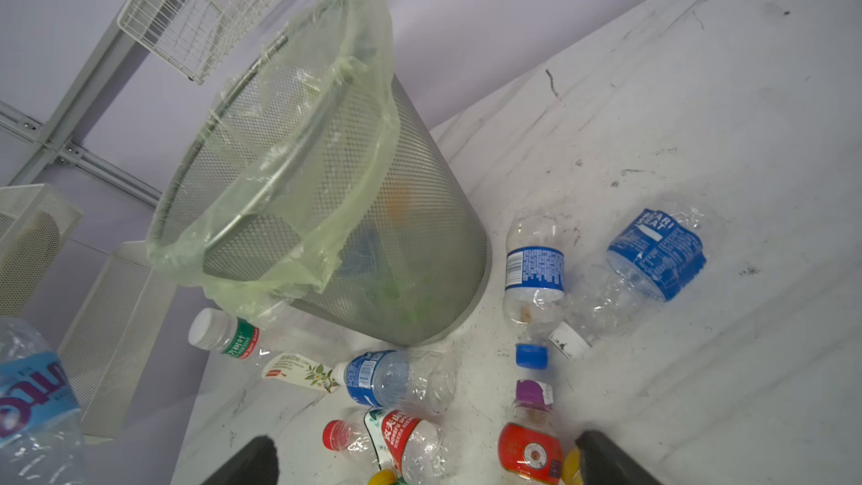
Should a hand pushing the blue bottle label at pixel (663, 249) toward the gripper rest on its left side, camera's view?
no

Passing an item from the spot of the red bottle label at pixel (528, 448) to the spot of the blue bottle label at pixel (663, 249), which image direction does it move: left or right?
right

